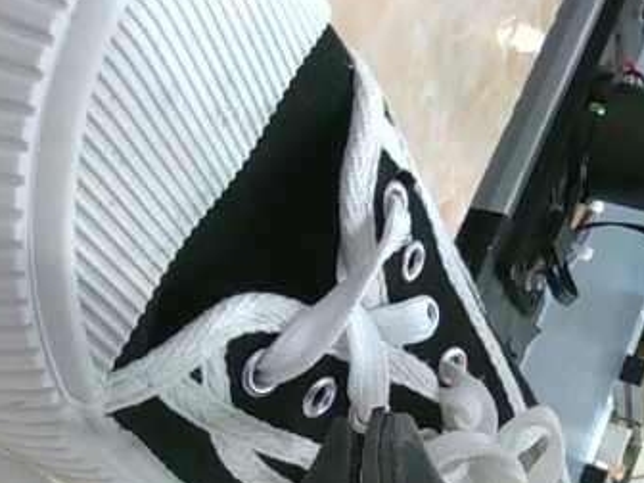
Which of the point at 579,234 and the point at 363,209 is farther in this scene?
the point at 579,234

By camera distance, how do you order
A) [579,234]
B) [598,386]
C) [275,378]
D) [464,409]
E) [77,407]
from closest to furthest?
[77,407] < [275,378] < [464,409] < [579,234] < [598,386]

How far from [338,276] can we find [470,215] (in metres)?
0.24

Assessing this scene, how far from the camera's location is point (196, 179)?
12.5 cm

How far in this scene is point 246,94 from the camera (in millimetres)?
129

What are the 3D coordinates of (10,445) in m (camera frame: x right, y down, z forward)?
(-0.052, 0.034, 0.140)

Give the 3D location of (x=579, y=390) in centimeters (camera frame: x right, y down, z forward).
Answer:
(21.6, 12.4, 67.3)

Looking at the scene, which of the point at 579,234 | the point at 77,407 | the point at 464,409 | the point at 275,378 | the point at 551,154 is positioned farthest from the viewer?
the point at 579,234

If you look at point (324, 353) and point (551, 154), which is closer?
point (324, 353)

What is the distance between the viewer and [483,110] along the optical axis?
0.34 m

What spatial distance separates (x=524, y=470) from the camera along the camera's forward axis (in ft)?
0.58

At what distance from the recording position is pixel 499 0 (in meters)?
0.32

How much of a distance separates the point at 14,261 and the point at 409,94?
18.8cm

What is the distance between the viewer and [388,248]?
6.09 inches

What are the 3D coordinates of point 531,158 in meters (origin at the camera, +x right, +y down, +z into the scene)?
(0.101, -0.040, 0.399)

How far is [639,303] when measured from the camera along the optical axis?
2.744ft

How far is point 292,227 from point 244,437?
3.9cm

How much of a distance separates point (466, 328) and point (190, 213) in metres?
0.09

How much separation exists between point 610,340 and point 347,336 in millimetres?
638

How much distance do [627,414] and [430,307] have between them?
0.85m

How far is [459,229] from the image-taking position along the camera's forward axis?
34.7 cm

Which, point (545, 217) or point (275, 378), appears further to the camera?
point (545, 217)

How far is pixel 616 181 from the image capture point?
16.56 inches
